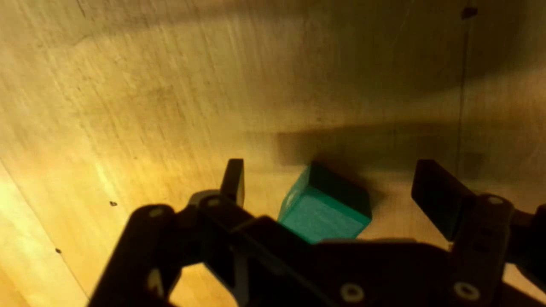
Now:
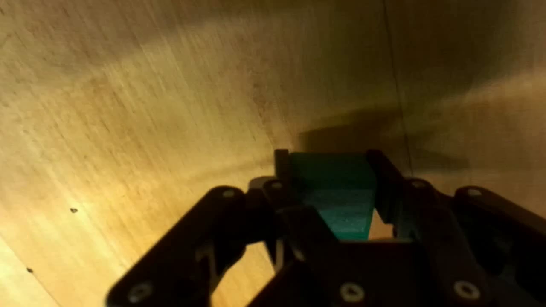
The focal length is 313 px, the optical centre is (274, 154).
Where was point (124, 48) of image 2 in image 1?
[197, 65]
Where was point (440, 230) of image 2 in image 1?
on the gripper
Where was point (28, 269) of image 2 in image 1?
[56, 249]
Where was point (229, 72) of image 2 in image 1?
[295, 104]
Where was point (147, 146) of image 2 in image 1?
[199, 157]
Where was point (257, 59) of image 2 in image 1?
[325, 97]
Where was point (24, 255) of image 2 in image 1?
[56, 237]
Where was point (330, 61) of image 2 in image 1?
[396, 109]
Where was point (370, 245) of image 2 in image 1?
on the gripper
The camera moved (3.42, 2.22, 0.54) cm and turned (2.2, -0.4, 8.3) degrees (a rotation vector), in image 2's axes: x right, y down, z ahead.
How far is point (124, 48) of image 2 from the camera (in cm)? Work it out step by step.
Match in image 1: (197, 65)
Lens distortion: small
Corrected for the turn = (197, 65) rotated by (-2.2, 0.4, -8.3) degrees = (189, 90)
Parallax in x = 189 - 124 = 65 px
Pixels from centre = 189 - 274 = -85 px
Depth = (focal length × move right - pixels from centre × move ahead) / parallax = (313 × 3.42 - (-85) × 0.54) / 65 = (1070.46 - (-45.9)) / 65 = 1116.36 / 65 = 17.2 cm
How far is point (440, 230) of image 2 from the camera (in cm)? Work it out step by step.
Match in image 1: it moves with the camera, so can't triangulate
Estimated depth ≈ 9.1 cm
